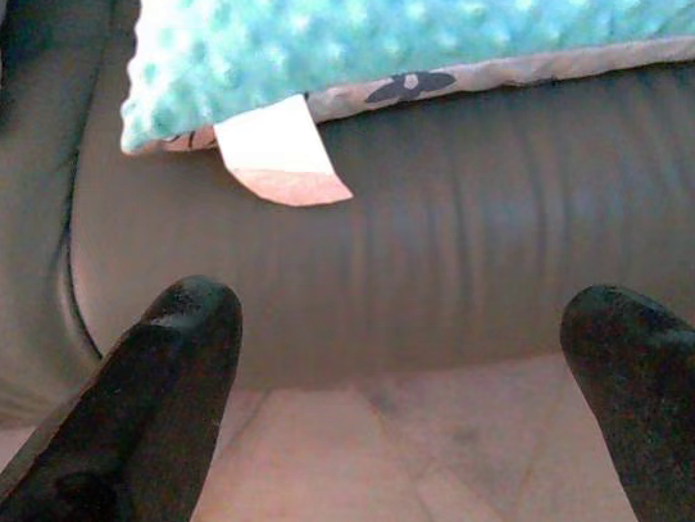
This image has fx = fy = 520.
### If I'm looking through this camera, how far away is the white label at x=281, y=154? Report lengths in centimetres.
That's 24.1 cm.

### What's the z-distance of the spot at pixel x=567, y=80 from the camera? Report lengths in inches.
11.0 in or so.

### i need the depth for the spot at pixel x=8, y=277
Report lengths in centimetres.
It's about 27.9 cm away.

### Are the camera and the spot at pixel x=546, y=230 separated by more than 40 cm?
No

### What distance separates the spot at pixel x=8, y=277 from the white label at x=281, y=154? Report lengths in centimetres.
Around 16.5 cm.

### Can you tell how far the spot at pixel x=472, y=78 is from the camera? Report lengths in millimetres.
Around 264 mm.

